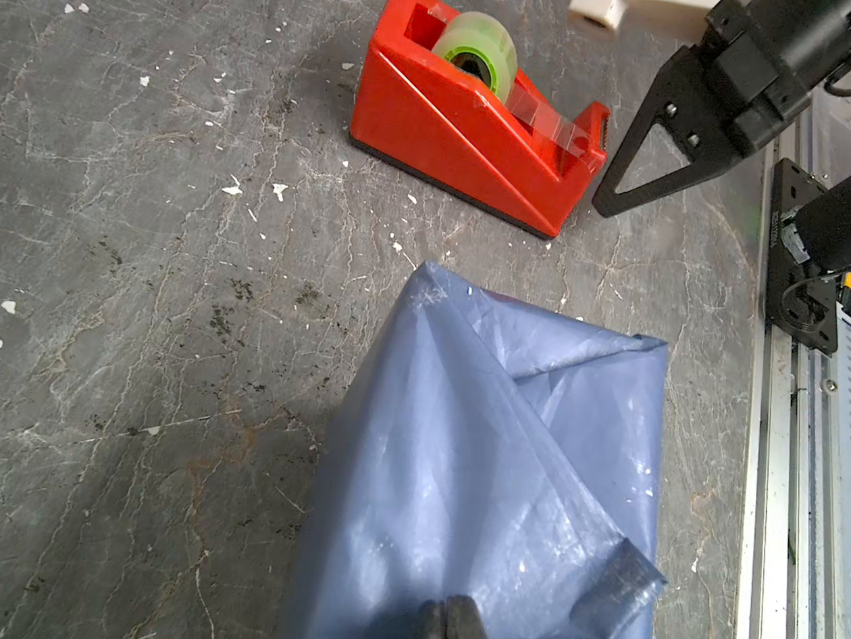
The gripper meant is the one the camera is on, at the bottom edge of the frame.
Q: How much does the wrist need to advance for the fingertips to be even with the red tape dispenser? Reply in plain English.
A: 0.225m more.
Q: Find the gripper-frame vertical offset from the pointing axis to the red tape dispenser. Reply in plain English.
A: Roughly 0.094m up.
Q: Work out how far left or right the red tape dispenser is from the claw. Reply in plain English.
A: 0.005m right, roughly.
